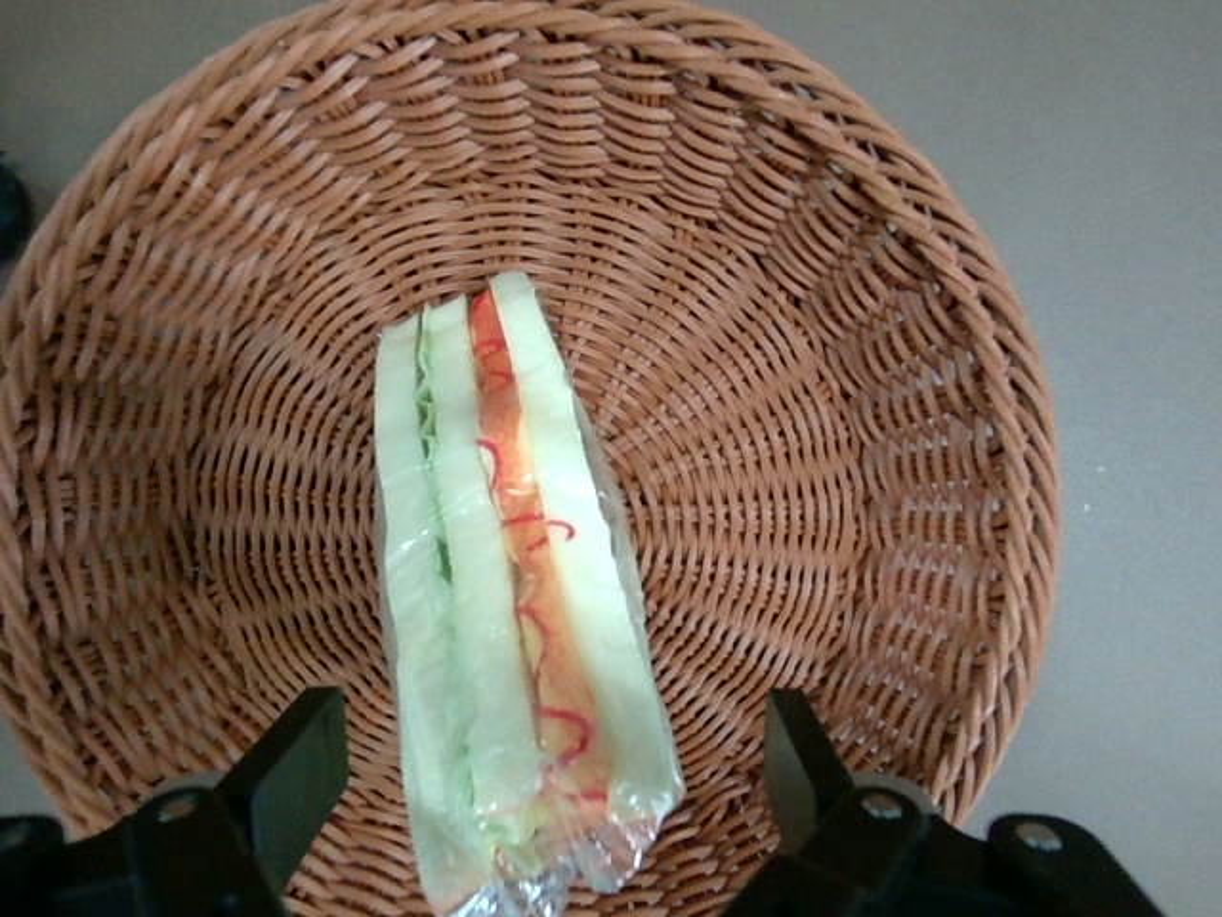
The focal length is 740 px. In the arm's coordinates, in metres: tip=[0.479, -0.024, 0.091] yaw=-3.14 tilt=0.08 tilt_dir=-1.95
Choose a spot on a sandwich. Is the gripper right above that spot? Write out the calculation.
Sandwich: at (510, 595)
Where the gripper would land: (561, 705)
Gap right in the image ≈ -0.010 m
Gap up in the image ≈ 0.028 m
Image right, in the arm's axes = (cos(yaw), sin(yaw)) = (cos(-3.14), sin(-3.14)) = (-1.000, -0.002)
Image up, in the arm's axes = (-sin(yaw), cos(yaw)) = (0.002, -1.000)
Move = gap right × image right + gap up × image up = -0.010 × (-1.000, -0.002) + 0.028 × (0.002, -1.000) = (0.010, -0.028) m
Target = tip + move = (0.479, -0.024) + (0.010, -0.028) = (0.489, -0.052) m
Distance to move = √(0.010² + (-0.028)²) = 0.030 m
Lined up (within 0.02 m)? 0.030 ≥ 0.02, so no
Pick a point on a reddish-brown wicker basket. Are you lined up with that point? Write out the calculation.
Reddish-brown wicker basket: at (841, 365)
Where the gripper would land: (561, 705)
Gap right in the image ≈ 0.086 m
Gap up in the image ≈ 0.078 m
Image right, in the arm's axes = (cos(yaw), sin(yaw)) = (cos(-3.14), sin(-3.14)) = (-1.000, -0.002)
Image up, in the arm's axes = (-sin(yaw), cos(yaw)) = (0.002, -1.000)
Move = gap right × image right + gap up × image up = 0.086 × (-1.000, -0.002) + 0.078 × (0.002, -1.000) = (-0.086, -0.078) m
Target = tip + move = (0.479, -0.024) + (-0.086, -0.078) = (0.393, -0.102) m
Distance to move = √((-0.086)² + (-0.078)²) = 0.116 m
Lined up (within 0.02 m)? 0.116 ≥ 0.02, so no
